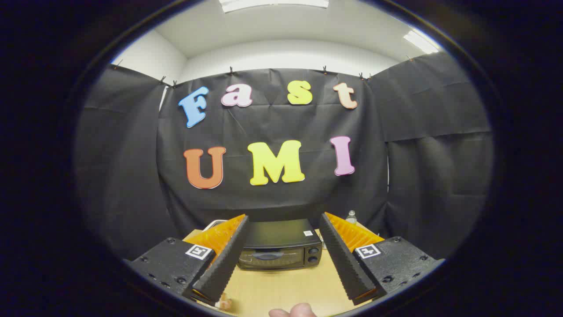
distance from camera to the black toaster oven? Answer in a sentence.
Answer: Along the camera's viewing axis, the black toaster oven is 0.390 m out.
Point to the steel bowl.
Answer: I'd need a view that shows the steel bowl, and this one doesn't.
